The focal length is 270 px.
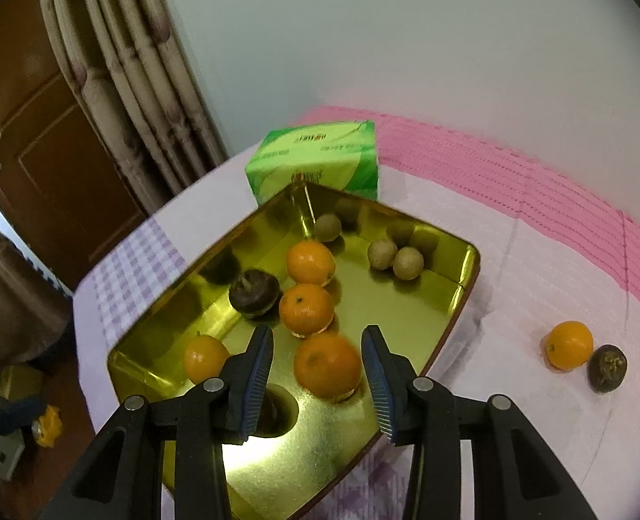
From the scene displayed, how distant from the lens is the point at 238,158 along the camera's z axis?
0.423m

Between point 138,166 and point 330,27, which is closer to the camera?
point 330,27

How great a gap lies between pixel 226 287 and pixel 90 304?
0.240 m

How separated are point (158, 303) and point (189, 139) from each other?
0.983 metres

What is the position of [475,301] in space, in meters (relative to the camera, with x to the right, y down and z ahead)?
(0.119, 0.032, 0.185)

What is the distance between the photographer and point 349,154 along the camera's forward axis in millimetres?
238

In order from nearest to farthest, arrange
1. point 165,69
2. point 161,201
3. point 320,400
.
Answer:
point 320,400
point 165,69
point 161,201

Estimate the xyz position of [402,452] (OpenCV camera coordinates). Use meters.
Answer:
(0.049, 0.114, 0.128)

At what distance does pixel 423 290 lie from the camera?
0.201 meters

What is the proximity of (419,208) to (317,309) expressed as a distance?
0.155 meters

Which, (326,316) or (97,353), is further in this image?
(97,353)

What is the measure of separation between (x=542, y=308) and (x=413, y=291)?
0.378 ft

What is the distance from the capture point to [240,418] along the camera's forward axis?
64 mm

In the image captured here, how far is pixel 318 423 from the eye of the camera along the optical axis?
0.508 ft

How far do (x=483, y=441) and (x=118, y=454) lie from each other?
9.8cm

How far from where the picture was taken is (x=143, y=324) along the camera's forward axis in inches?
7.13

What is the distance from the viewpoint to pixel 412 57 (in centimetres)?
31.2

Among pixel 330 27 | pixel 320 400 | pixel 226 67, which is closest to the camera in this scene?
pixel 320 400

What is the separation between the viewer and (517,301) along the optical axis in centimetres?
17.4

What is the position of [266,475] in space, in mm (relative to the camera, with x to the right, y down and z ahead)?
(-34, 140, 135)

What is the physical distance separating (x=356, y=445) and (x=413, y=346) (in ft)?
0.254

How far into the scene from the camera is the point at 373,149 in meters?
0.236

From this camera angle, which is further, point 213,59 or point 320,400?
point 213,59
